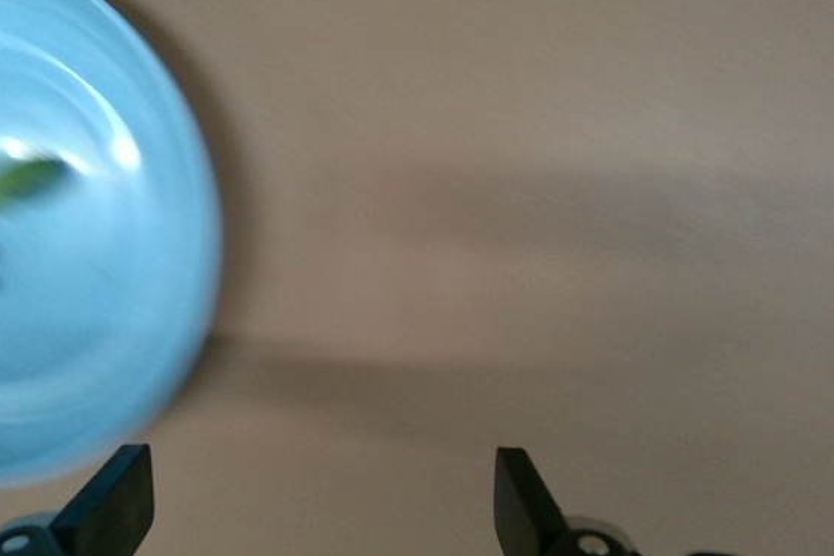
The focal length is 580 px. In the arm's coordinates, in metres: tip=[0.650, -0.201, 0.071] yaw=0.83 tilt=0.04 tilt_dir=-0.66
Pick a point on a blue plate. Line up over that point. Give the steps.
Blue plate: pixel (44, 304)
Going straight down, the gripper lands at: (334, 388)
Gap right in the picture ≈ -0.115 m
Gap up in the picture ≈ 0.038 m
Picture right, in the arm's axes = (cos(yaw), sin(yaw)) = (cos(0.83), sin(0.83)) = (0.675, 0.738)
Picture up, in the arm's axes = (-sin(yaw), cos(yaw)) = (-0.738, 0.675)
Move = gap right × picture right + gap up × picture up = -0.115 × (0.675, 0.738) + 0.038 × (-0.738, 0.675) = (-0.106, -0.059) m
Goal = tip + move = (0.650, -0.201) + (-0.106, -0.059) = (0.544, -0.260) m
Distance to move = √((-0.106)² + (-0.059)²) = 0.121 m
Lined up before moving (within 0.02 m)? 0.121 ≥ 0.02, so no
